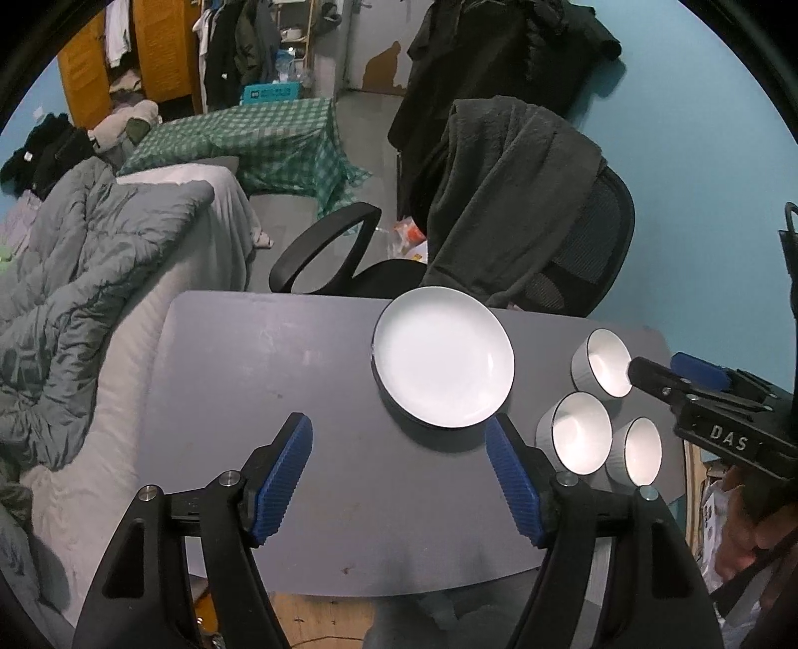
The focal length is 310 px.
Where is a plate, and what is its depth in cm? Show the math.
Position in the image: (442, 354)
Endpoints: (383, 312), (502, 402)
Span in pixels = sqrt((502 - 383)**2 + (402 - 312)**2) = 149 px
Real span ~ 17.0 cm
Depth = focal length * real span / span in pixels = 310 * 17.0 / 149 = 35.4 cm
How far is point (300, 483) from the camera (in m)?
0.288
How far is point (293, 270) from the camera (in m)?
0.470
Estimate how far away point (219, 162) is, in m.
1.010
